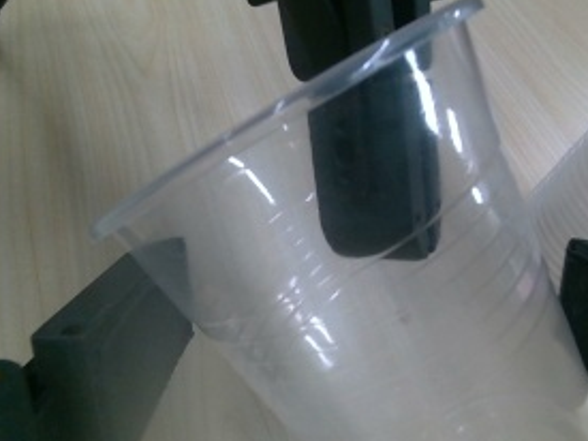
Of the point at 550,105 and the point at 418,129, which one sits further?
the point at 550,105

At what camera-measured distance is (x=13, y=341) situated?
0.554 feet

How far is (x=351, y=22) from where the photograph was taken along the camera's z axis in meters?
0.09

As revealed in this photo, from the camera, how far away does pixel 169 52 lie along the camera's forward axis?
27.4cm

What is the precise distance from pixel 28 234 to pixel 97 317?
14.5 centimetres

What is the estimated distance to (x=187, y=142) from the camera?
0.772 feet

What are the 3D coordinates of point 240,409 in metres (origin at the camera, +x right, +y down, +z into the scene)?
(-0.019, 0.067, 0.165)

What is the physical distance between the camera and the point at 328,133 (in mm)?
95

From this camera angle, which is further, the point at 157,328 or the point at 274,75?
the point at 274,75

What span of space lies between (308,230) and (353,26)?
4.0cm

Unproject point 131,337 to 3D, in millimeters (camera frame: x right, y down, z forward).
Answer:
(-26, 19, 76)

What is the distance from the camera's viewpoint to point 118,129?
23.3 cm

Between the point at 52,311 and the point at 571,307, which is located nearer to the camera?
the point at 571,307

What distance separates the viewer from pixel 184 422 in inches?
6.30

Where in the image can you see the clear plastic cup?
(360,330)

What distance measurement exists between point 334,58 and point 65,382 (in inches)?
2.74

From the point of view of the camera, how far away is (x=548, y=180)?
0.21m

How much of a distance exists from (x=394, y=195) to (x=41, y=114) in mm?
199
